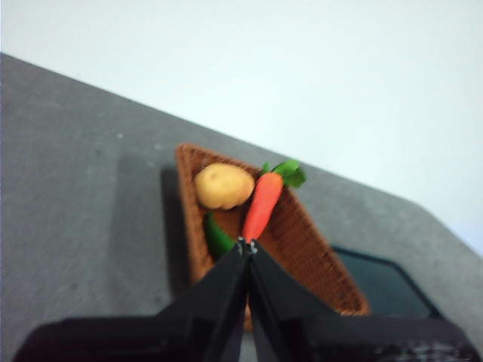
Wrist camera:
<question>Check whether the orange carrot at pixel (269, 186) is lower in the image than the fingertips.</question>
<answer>no</answer>
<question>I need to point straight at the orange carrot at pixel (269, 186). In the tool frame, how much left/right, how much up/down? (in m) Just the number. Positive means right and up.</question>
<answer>[0.032, -0.111]</answer>
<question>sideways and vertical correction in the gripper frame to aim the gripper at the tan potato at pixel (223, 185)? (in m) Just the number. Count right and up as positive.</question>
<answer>[-0.031, -0.093]</answer>
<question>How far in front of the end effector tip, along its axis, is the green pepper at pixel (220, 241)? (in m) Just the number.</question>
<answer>0.228</answer>
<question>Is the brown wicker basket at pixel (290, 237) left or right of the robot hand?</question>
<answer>right</answer>
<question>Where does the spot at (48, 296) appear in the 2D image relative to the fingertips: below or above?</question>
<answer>below</answer>
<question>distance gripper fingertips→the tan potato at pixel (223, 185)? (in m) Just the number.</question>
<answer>0.326</answer>
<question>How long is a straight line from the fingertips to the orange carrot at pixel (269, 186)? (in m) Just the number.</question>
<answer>0.372</answer>
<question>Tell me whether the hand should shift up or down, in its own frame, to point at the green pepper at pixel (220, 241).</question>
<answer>down</answer>
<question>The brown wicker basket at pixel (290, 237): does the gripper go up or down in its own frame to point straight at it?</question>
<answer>down</answer>
